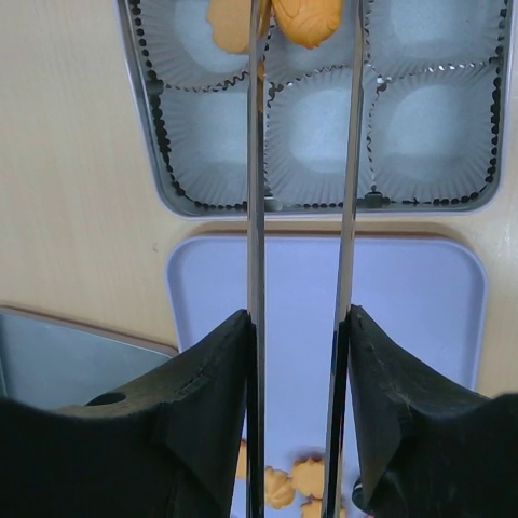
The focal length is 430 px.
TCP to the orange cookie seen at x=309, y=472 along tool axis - 0.5 in
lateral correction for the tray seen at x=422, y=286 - 3.1 in to the right
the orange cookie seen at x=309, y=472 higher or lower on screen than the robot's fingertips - lower
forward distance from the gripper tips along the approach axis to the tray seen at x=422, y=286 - 3.6 in
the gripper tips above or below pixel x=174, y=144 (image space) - below
